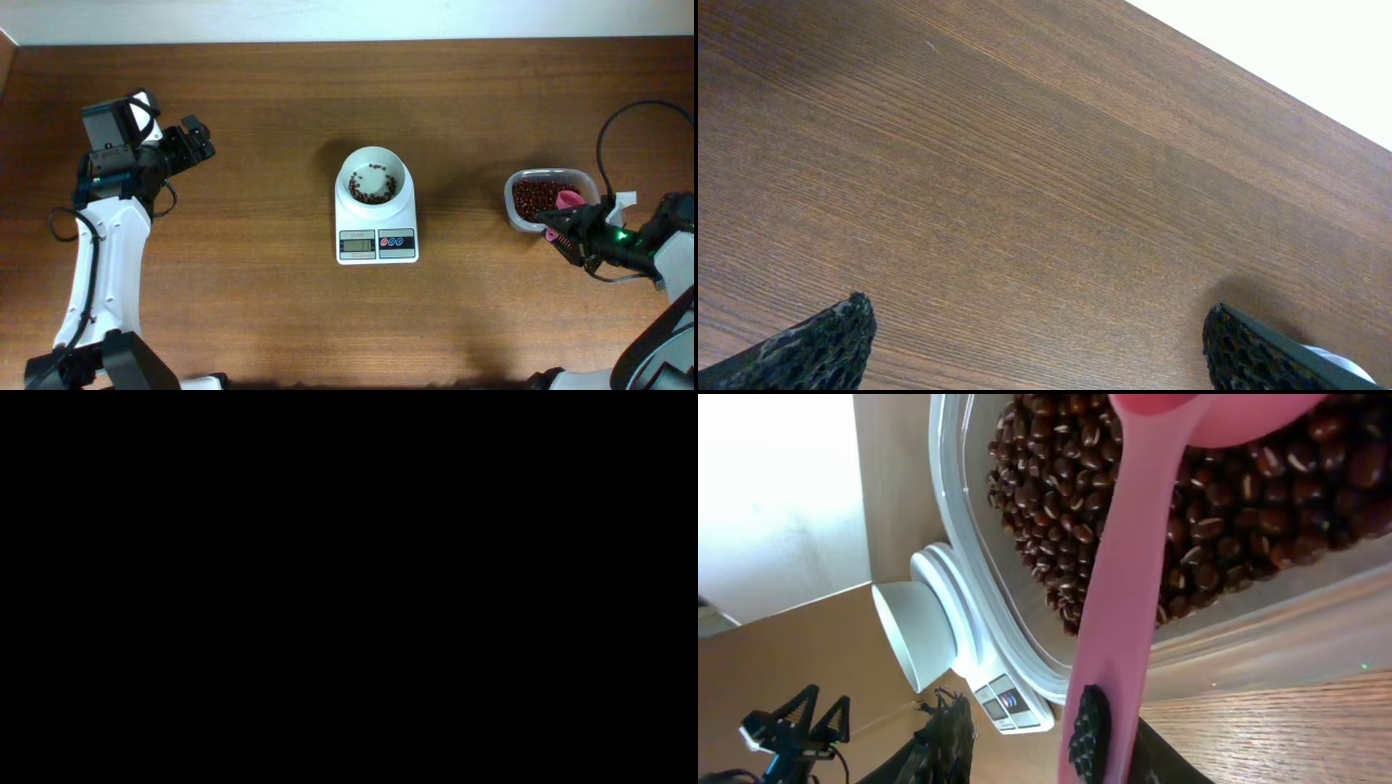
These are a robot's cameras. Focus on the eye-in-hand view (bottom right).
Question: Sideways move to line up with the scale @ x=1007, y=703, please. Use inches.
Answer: left by 1.4 inches

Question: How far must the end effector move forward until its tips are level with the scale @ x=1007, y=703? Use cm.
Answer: 20.0 centimeters

